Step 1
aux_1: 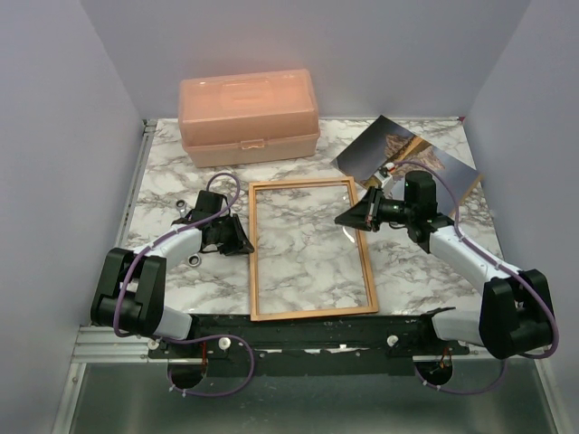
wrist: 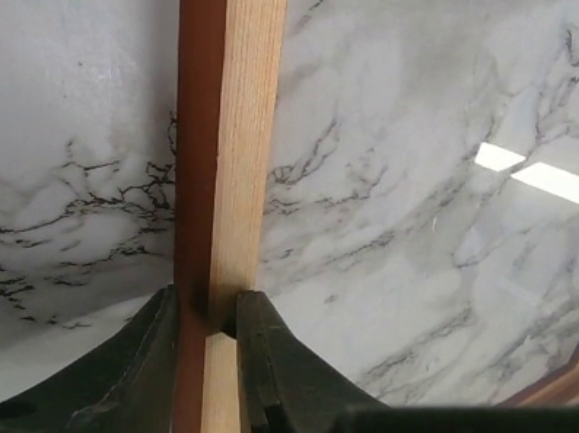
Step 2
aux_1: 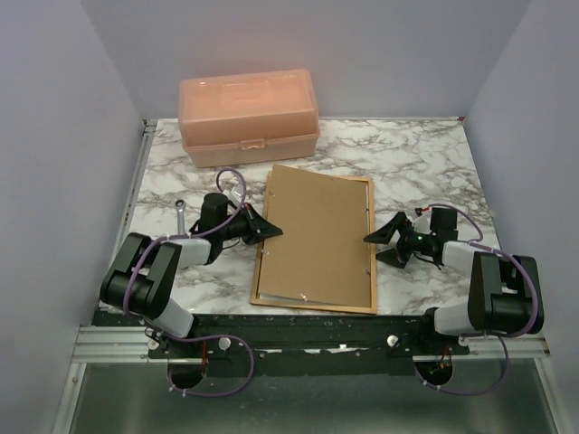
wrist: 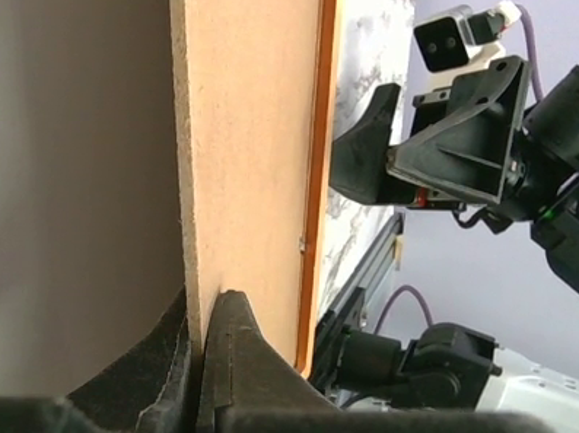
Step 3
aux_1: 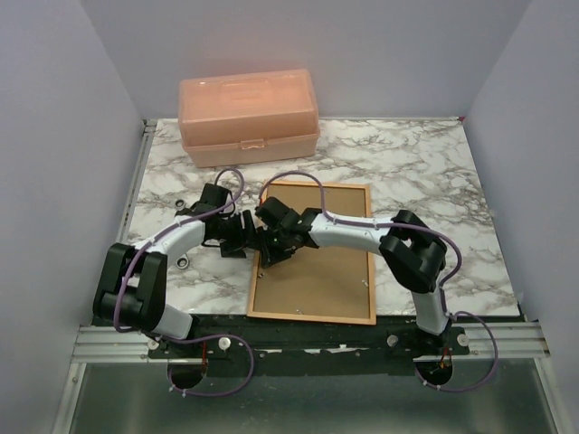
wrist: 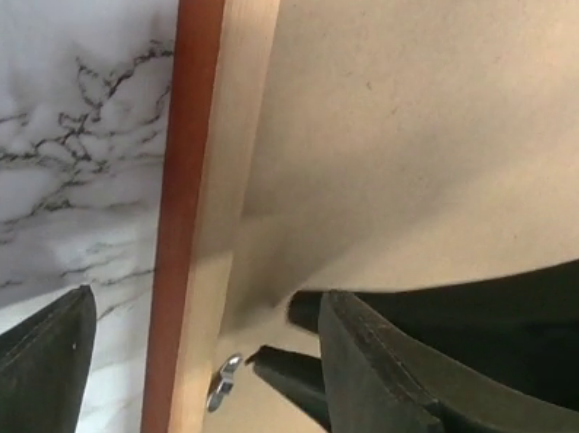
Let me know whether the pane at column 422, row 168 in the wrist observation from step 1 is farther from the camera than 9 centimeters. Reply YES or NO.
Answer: YES
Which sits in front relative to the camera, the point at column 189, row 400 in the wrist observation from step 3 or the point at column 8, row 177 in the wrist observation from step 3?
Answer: That would be the point at column 8, row 177 in the wrist observation from step 3.
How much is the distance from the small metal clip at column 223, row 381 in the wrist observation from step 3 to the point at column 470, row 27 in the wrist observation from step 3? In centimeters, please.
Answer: I'd say 14.5 centimeters.
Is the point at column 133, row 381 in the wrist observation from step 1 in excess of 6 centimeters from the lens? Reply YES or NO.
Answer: YES
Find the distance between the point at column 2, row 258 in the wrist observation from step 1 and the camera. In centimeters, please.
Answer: That's 12.2 centimeters.
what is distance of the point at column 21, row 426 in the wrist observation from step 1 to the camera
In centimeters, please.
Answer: It's roughly 6.4 centimeters from the lens.
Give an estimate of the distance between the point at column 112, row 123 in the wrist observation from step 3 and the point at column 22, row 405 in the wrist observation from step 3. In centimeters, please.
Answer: About 7.4 centimeters.
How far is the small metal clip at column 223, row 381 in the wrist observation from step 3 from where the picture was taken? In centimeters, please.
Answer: Approximately 20.3 centimeters.
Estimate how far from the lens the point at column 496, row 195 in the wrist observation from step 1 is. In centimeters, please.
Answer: 24.2 centimeters from the camera.
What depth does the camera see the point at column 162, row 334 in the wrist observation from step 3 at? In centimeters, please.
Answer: 17.4 centimeters or so.
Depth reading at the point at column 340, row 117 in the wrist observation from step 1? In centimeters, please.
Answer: About 16.6 centimeters.
